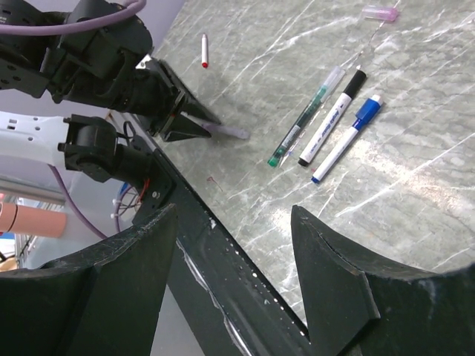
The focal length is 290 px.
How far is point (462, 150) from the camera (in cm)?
24.7
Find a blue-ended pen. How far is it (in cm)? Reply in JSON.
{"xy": [373, 104], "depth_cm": 29.6}
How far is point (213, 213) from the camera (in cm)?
41.5
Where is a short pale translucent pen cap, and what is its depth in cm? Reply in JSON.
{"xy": [388, 14], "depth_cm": 32.9}
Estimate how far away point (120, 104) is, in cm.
35.1
